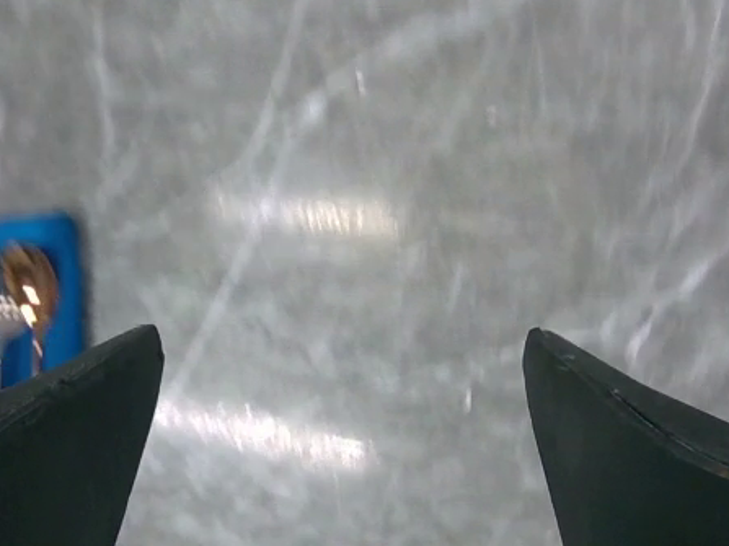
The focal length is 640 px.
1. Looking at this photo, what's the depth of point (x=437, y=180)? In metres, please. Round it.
0.35m
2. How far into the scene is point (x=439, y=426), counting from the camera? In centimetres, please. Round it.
35cm
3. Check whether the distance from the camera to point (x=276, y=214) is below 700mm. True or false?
true
